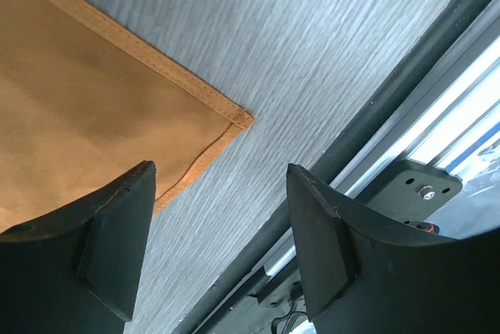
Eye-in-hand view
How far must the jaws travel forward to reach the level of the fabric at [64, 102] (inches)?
About 1.0 in.

